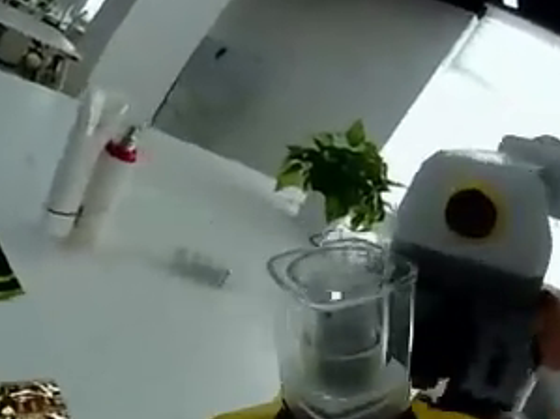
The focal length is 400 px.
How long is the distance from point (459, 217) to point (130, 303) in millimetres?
364

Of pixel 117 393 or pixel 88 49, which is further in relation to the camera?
pixel 88 49

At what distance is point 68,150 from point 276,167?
2.700 m

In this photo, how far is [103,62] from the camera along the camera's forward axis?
246.2 centimetres

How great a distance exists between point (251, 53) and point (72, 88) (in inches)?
63.28

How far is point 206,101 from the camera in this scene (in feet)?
11.516

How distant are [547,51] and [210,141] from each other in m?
2.822

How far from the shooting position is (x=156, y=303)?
1.434 feet

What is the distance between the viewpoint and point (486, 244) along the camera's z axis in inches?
5.67

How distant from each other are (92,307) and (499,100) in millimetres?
2738

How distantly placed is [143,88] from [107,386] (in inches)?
113.69

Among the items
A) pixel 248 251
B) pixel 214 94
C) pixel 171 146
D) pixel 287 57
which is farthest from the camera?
pixel 214 94

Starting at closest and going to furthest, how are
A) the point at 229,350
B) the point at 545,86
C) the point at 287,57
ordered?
the point at 229,350, the point at 545,86, the point at 287,57

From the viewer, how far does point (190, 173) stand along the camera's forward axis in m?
1.068

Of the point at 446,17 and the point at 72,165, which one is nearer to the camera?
the point at 72,165

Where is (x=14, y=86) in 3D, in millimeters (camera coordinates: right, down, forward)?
(-682, -308, 799)

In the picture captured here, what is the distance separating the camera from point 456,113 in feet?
8.182

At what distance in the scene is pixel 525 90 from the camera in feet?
7.411

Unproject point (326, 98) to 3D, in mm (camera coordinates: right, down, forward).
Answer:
(346, -863, 2968)

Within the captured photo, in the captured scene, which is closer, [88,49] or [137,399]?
[137,399]

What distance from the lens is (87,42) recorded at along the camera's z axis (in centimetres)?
258.6

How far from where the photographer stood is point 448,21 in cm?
260.1

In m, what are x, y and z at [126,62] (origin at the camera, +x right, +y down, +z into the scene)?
(-1.139, -1.054, 2.582)
